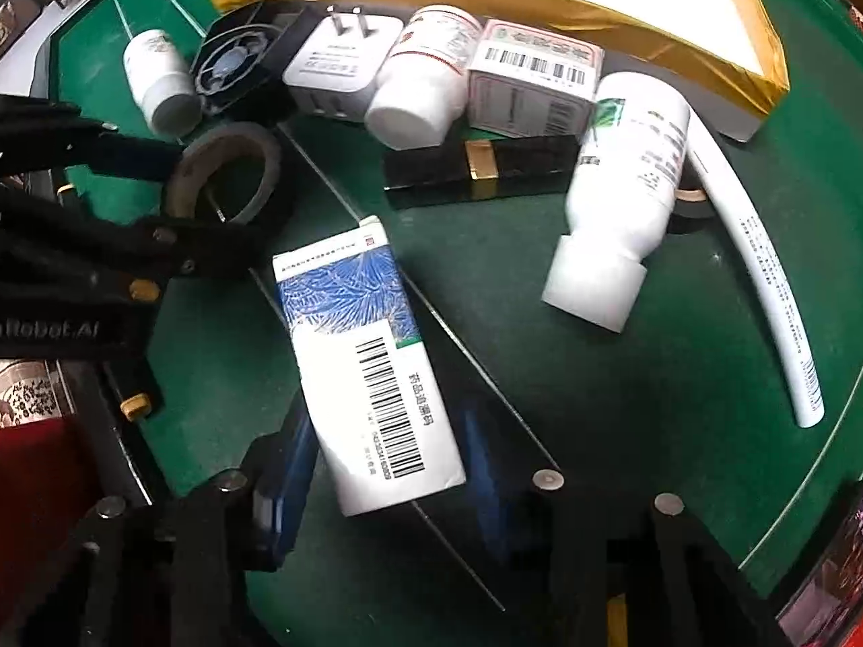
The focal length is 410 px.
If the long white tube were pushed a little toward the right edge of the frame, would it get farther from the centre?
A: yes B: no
A
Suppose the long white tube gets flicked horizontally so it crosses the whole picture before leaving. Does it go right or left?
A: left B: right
A
